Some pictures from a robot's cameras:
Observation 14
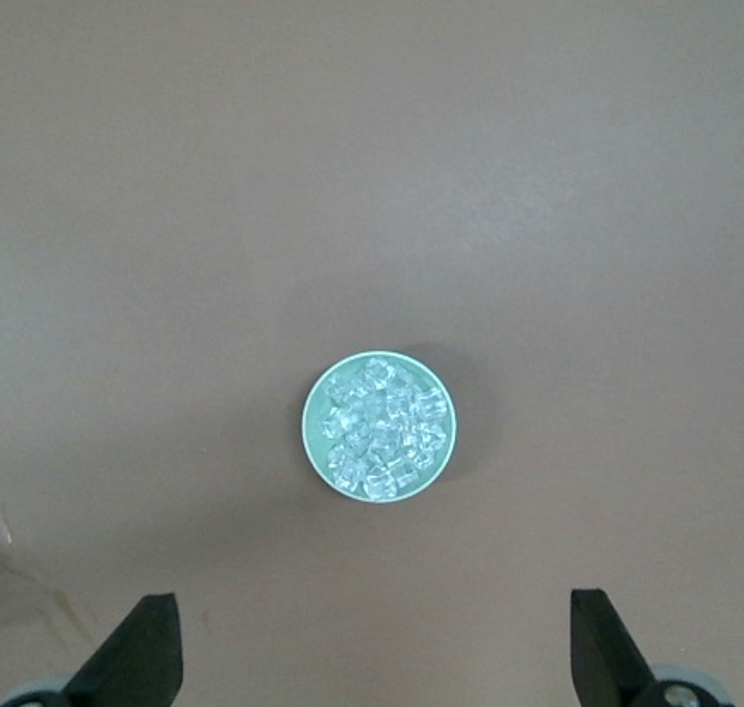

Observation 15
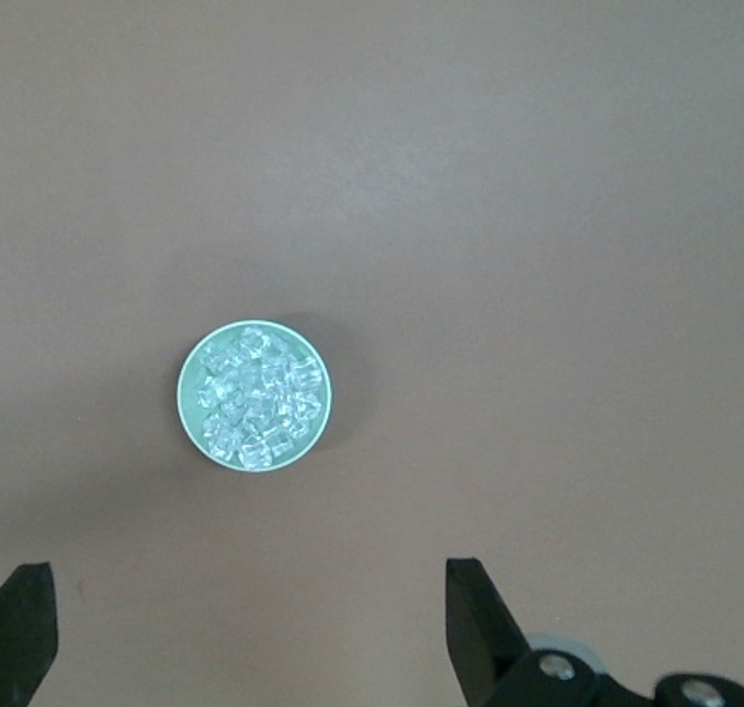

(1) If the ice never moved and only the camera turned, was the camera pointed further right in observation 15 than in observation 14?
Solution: yes
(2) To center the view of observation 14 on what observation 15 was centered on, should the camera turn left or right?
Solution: right
